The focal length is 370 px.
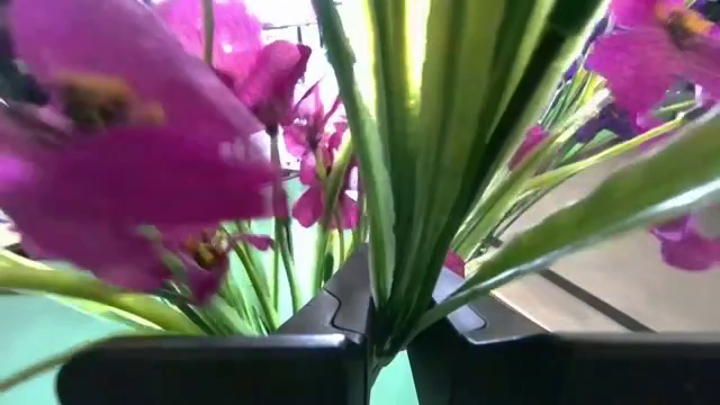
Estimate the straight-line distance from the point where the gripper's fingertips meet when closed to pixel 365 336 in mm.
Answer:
51

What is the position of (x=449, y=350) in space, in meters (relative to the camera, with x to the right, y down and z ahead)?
(0.016, 0.027, 0.064)

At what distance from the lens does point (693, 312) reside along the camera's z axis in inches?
55.90

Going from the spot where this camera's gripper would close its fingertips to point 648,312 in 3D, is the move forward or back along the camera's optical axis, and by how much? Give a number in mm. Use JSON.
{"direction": "forward", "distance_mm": 1315}

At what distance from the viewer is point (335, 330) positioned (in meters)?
0.059

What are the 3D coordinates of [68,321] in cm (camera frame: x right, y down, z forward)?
(-31.8, 13.4, 39.5)

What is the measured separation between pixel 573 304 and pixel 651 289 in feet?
1.240

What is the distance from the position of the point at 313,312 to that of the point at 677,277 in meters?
2.097

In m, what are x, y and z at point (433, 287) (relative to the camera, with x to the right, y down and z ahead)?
(0.016, 0.018, 0.076)

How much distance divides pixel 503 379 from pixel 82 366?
4.6 cm

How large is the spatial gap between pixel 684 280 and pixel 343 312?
2.096 m

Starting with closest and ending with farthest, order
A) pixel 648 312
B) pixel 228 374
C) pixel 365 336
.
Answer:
1. pixel 228 374
2. pixel 365 336
3. pixel 648 312

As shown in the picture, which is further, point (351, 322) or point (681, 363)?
point (351, 322)

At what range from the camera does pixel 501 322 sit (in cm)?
6.2

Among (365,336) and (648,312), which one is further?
(648,312)

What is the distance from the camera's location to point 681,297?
58.65 inches

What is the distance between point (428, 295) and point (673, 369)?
0.144 ft

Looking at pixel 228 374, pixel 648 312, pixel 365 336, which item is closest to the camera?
pixel 228 374

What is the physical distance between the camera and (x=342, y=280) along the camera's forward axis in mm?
78

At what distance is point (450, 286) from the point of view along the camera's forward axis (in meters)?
0.076

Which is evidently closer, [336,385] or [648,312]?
[336,385]

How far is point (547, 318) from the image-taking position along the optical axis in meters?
1.406

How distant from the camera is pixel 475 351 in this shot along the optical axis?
5.4 centimetres

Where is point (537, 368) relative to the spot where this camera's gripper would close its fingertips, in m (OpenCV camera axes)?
(0.009, 0.000, -0.070)

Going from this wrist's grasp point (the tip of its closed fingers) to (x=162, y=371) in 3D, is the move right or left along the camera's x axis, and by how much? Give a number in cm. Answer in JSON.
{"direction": "left", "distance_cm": 2.9}

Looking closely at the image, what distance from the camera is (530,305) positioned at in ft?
4.820

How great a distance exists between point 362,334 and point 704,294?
2065mm
